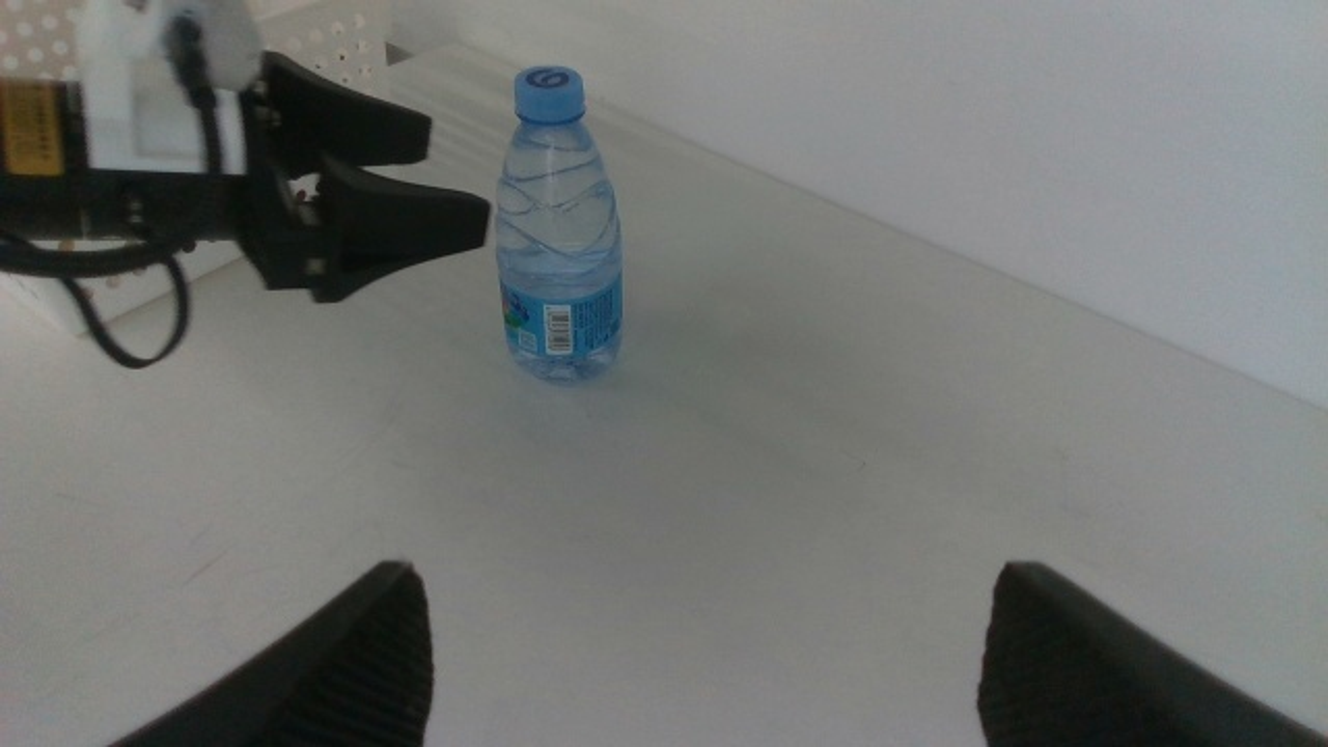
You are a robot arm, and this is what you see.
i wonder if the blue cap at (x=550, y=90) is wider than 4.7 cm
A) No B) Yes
A

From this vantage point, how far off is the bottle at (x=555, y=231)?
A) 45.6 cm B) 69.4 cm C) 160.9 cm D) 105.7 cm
A

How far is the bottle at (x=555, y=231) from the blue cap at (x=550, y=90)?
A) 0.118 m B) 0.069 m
B

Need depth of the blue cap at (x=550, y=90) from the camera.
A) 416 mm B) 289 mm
A

